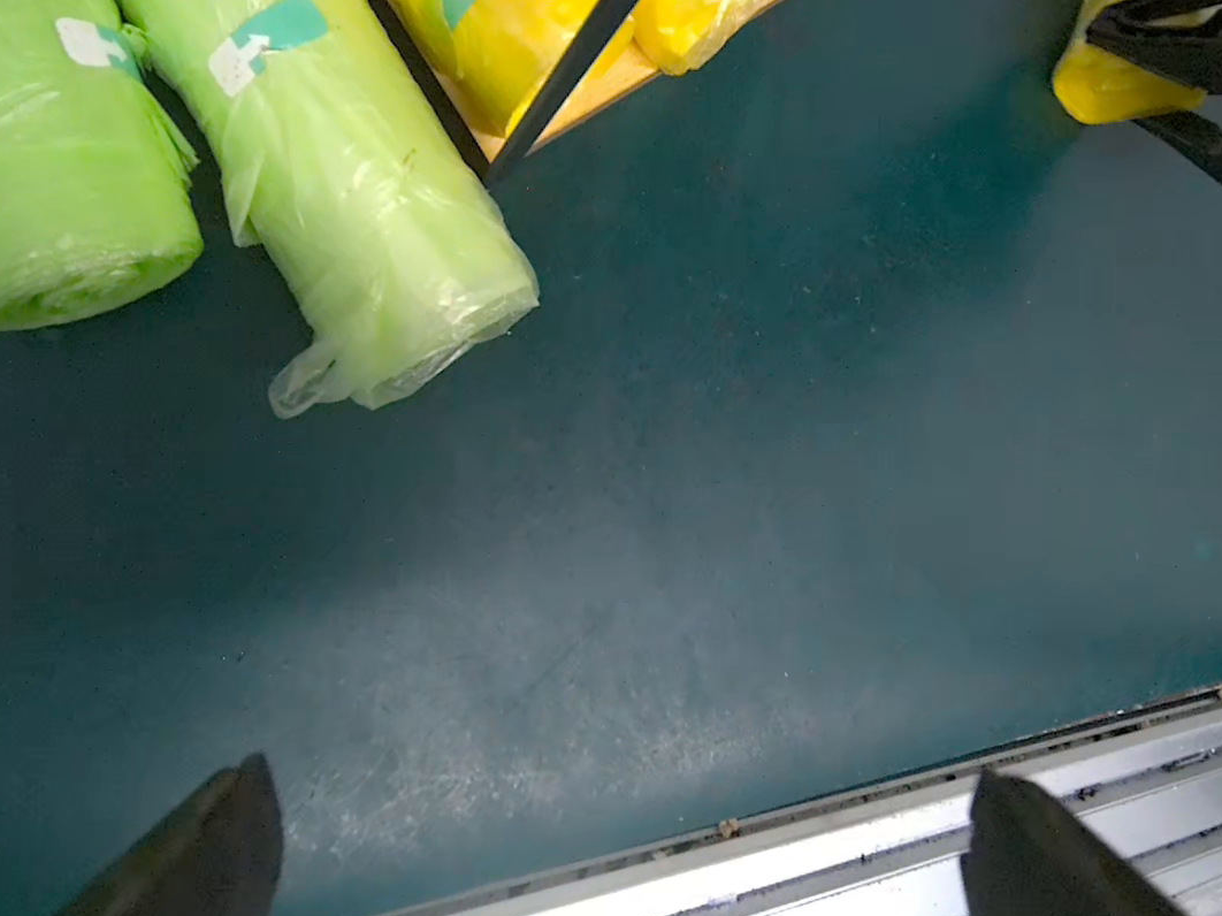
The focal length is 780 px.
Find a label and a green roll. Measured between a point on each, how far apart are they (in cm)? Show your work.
Label: pixel (288, 23), depth ≈ 17.6 cm
Green roll: pixel (43, 158), depth ≈ 15.6 cm
Offset in the image plane ≈ 5.3 cm
Depth offset = 17.6 − 15.6 = 2.0 cm
Straight-line distance = √(offset in the image plane² + depth offset²) = √(5.3² + 2.0²) = 5.7 cm
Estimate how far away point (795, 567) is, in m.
0.271
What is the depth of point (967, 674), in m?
0.294
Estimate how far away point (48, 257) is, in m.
0.157
